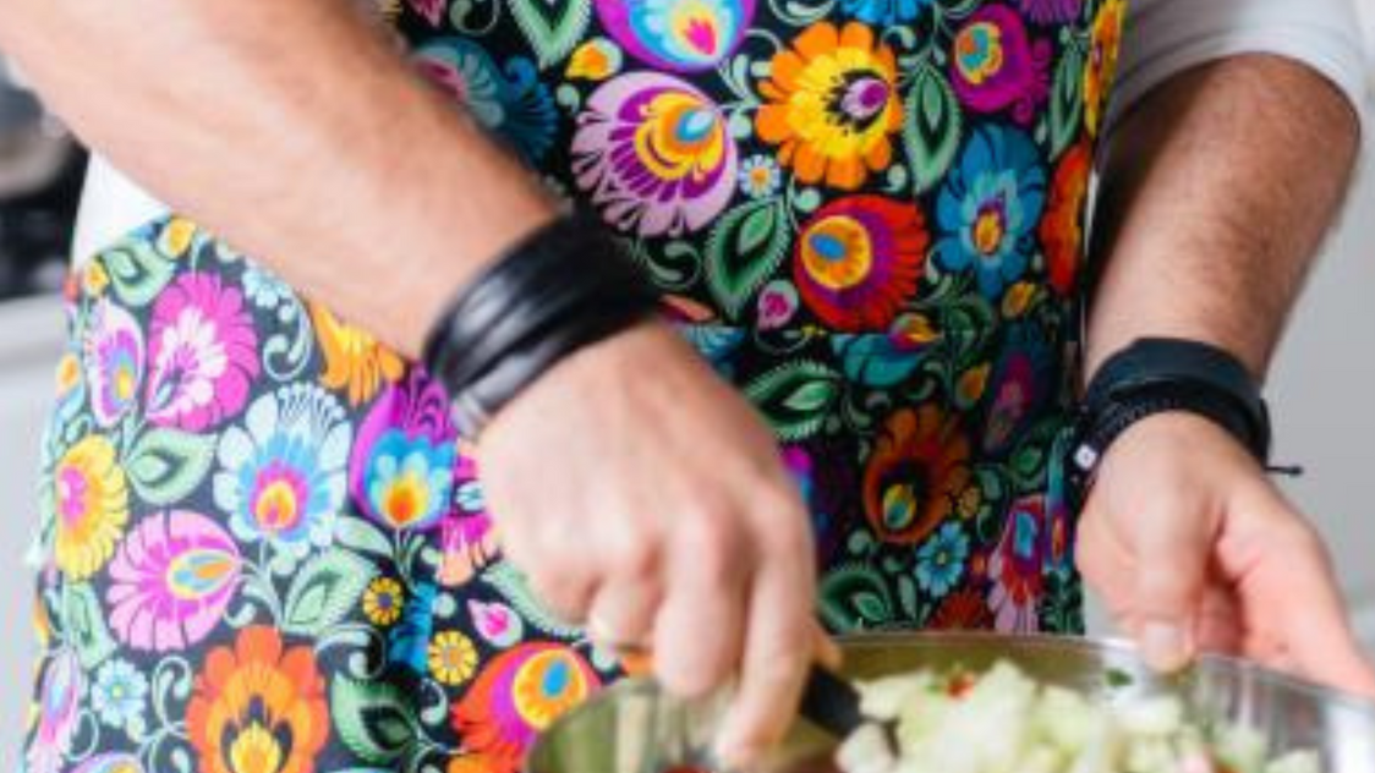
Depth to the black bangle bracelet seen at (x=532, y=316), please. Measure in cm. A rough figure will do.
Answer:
Approximately 163 centimetres.
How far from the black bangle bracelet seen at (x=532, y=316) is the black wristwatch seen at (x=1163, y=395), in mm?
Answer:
Approximately 387 millimetres.
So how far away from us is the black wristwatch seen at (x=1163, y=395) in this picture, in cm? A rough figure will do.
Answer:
Approximately 194 centimetres.
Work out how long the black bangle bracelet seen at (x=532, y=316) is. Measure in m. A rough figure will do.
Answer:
Approximately 0.07 metres.
